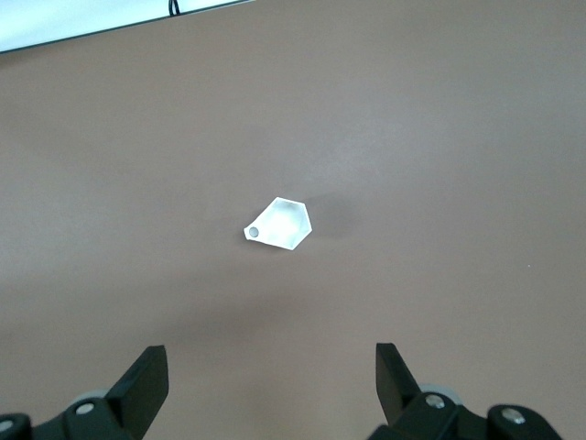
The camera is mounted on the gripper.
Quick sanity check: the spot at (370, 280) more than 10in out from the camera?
yes

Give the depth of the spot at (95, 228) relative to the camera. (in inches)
around 26.3in

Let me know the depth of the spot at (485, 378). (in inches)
around 26.4in

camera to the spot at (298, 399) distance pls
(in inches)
around 26.8in

